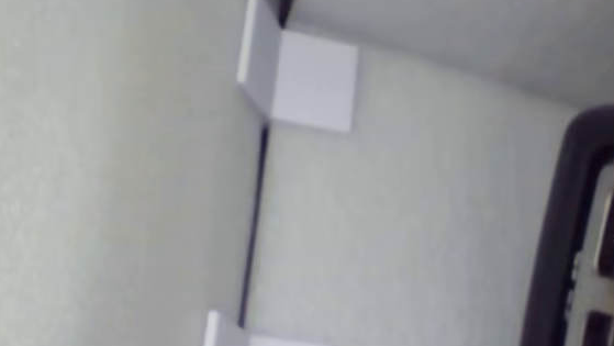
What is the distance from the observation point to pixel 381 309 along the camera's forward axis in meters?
0.584

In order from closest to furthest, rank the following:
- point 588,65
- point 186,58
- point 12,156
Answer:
point 12,156 → point 186,58 → point 588,65

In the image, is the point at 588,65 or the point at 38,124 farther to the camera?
the point at 588,65

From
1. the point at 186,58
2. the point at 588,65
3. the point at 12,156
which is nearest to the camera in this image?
the point at 12,156

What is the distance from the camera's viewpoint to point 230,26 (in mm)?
556

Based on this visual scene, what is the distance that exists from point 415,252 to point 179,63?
22.4cm

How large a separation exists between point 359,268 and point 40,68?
265mm

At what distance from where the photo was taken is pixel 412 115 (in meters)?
0.636

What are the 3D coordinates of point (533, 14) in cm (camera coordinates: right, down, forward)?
(16.3, -11.5, 58.0)

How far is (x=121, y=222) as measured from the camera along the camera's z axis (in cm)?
45.1

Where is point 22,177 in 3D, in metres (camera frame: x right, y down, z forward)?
(-0.133, 0.002, 0.403)

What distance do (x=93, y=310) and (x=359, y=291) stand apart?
215 mm

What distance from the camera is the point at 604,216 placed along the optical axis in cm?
46.8

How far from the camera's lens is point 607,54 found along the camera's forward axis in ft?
2.011

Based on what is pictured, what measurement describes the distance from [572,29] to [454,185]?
0.486 ft

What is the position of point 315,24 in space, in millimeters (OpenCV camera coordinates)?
(6, -115, 634)

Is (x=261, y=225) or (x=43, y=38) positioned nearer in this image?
(x=43, y=38)

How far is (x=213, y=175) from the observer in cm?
52.7

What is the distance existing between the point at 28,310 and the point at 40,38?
0.438 ft

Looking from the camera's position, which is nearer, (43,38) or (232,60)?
(43,38)

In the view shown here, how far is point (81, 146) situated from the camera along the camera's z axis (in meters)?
0.434

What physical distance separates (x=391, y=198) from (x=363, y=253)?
1.95 inches

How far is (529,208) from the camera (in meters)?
0.648
